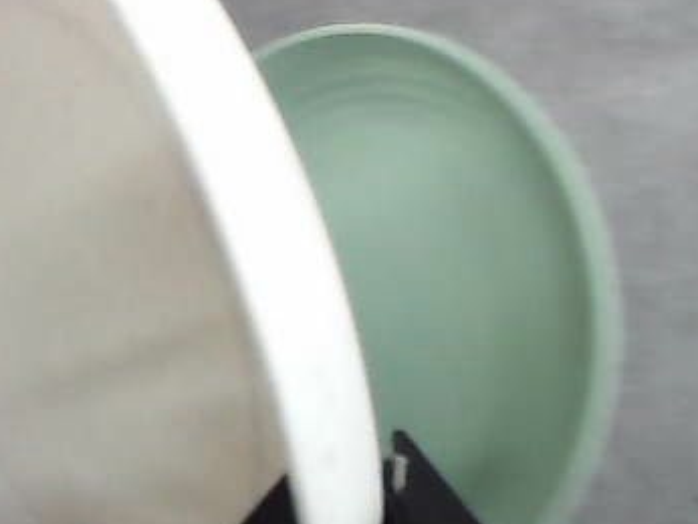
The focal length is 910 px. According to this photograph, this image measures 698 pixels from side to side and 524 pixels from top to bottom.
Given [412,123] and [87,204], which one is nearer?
[87,204]

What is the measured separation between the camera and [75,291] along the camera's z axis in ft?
0.558

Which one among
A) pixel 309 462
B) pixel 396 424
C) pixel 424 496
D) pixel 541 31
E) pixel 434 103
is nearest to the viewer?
pixel 309 462

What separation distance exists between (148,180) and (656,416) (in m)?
0.384

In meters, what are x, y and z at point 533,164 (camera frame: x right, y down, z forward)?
(0.055, -0.029, 0.273)

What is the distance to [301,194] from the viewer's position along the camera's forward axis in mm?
89

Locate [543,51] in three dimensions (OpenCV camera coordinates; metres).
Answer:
(0.139, -0.151, 0.651)

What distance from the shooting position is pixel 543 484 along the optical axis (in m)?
0.272

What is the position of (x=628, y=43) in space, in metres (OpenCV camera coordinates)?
(0.213, -0.167, 0.695)

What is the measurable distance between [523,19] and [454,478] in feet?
1.493

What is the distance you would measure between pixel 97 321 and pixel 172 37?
97mm

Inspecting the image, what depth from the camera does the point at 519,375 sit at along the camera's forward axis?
0.947 ft

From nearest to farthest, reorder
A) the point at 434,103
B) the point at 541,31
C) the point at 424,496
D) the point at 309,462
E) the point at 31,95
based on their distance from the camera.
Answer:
the point at 309,462 < the point at 424,496 < the point at 31,95 < the point at 434,103 < the point at 541,31

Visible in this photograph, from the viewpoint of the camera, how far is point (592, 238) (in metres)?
0.255

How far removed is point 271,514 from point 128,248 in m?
0.067

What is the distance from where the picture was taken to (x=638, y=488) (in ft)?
1.427

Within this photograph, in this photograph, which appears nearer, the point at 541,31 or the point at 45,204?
the point at 45,204

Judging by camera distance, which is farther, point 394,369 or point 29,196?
point 394,369

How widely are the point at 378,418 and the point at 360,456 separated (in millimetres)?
235

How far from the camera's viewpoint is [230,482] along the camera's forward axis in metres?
0.154

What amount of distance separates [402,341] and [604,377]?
0.083m

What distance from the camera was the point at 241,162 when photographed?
0.083 metres

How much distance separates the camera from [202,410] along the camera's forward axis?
156 millimetres
